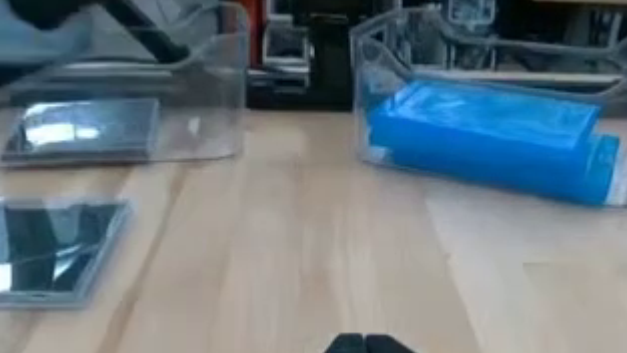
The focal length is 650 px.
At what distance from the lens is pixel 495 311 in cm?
36.3

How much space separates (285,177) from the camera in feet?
1.761

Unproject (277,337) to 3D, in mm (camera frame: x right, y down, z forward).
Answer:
(-19, 85, 336)

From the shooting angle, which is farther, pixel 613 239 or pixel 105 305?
pixel 613 239

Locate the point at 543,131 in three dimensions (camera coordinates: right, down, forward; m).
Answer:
(0.178, -0.034, 0.513)

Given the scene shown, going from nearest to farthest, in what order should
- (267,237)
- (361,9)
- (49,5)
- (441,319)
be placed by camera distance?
(49,5)
(441,319)
(267,237)
(361,9)

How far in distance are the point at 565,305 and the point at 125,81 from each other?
378 millimetres

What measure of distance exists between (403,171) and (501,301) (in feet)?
0.659

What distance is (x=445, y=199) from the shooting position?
50.6 cm

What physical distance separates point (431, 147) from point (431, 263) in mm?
144

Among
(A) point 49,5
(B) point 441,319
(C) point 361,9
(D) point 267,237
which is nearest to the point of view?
(A) point 49,5

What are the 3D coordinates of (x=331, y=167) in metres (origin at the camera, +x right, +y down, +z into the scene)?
(0.015, -0.006, 0.558)

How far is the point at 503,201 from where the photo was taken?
0.505 meters

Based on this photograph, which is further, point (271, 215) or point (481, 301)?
point (271, 215)

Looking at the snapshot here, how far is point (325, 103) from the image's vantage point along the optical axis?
0.700m

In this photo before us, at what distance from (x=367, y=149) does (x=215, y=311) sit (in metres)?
0.255

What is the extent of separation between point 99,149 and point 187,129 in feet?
0.245

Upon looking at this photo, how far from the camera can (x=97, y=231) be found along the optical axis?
437 mm

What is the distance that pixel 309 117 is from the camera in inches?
27.03

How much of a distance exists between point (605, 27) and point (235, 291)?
222.4 centimetres

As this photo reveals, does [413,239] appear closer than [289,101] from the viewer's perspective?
Yes

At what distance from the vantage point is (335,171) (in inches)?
21.79

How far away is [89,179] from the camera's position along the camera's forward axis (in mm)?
520
